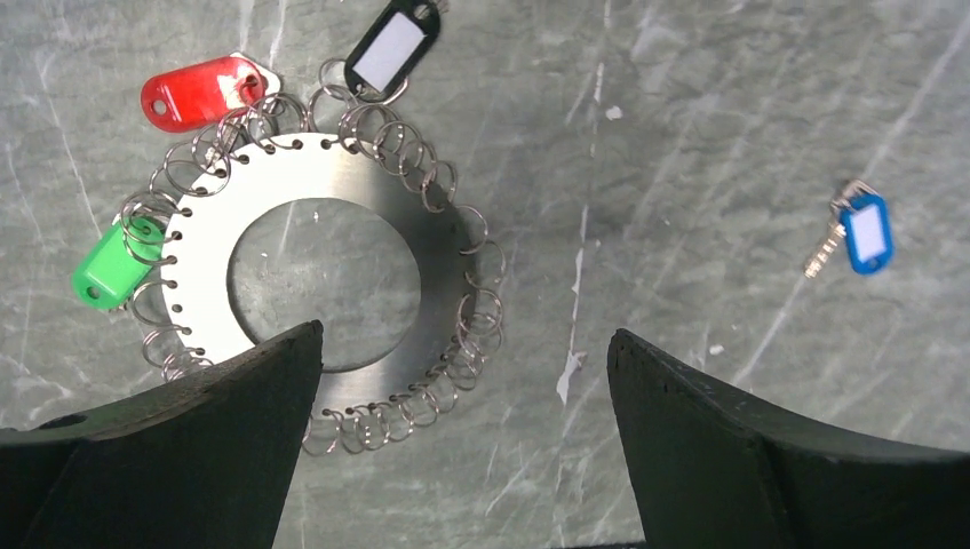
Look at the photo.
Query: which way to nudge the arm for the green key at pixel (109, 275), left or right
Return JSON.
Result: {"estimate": "left"}
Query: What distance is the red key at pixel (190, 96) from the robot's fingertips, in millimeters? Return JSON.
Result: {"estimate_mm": 151}
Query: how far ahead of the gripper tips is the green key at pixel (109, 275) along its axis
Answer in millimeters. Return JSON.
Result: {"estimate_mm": 52}
